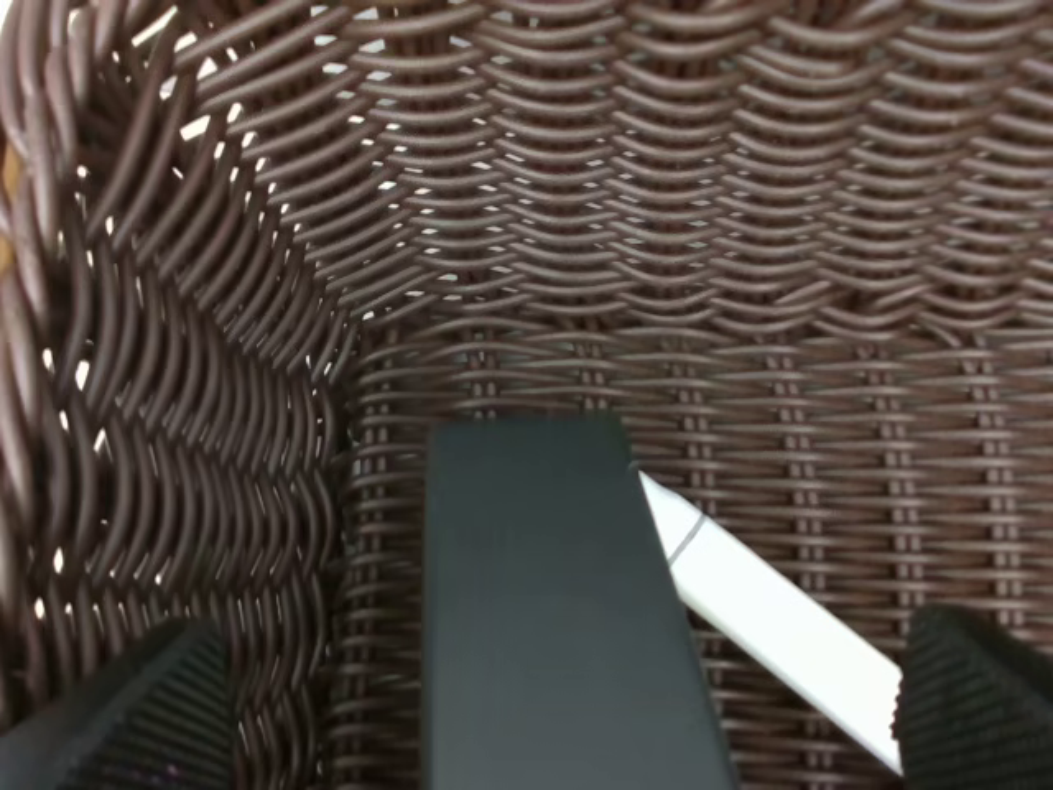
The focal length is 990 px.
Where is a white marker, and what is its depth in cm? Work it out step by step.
Pixel: (775, 618)
Edges: (747, 654), (799, 589)
Size in the image = sqrt((799 - 747)**2 + (654 - 589)**2) = 83 px
Real size ~ 1.6 cm
Distance = focal length * real size / size in the image = 990 * 1.6 / 83 = 19.1 cm
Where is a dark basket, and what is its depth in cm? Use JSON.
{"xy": [660, 198], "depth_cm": 18.7}
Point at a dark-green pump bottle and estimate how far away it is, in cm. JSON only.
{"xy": [552, 593], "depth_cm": 13.0}
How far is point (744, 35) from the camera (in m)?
0.155
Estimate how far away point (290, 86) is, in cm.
16.2
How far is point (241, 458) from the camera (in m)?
0.183
